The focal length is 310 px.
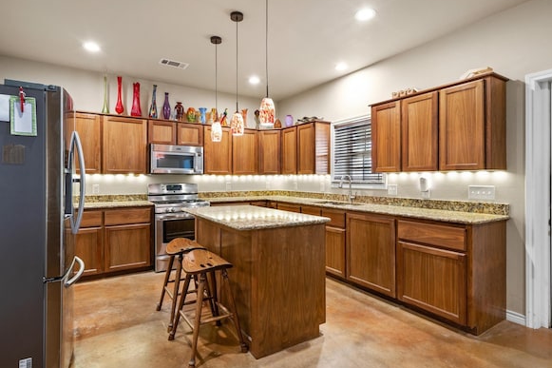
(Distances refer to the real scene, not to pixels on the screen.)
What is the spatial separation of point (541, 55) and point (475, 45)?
1.90ft

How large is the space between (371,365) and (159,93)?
466cm

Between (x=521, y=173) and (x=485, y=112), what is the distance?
24.8 inches

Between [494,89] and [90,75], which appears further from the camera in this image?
[90,75]

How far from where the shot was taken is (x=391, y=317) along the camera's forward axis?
9.55 feet

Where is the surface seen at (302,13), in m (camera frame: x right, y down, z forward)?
(0.25, -1.61, 2.90)

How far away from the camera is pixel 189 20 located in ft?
9.88

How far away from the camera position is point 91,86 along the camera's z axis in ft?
14.4

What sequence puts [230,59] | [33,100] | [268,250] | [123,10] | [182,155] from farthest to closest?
[182,155]
[230,59]
[123,10]
[268,250]
[33,100]

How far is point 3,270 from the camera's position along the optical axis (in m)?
1.57

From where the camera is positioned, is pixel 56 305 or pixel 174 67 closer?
pixel 56 305

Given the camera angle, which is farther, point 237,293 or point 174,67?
point 174,67

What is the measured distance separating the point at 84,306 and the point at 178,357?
5.01ft

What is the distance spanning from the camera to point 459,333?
2600 millimetres

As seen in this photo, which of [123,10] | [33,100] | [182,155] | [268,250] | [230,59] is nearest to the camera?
[33,100]

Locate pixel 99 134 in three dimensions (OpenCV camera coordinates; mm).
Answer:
(-2429, -679, 4204)

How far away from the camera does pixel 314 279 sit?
2.52 m

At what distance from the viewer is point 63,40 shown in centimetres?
342

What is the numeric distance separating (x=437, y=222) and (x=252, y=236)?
1675mm

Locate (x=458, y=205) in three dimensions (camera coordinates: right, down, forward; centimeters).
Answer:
(186, 22, 316)

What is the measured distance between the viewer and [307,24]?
3.10 meters

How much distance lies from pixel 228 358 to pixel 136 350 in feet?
2.38

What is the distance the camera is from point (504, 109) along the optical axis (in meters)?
2.81
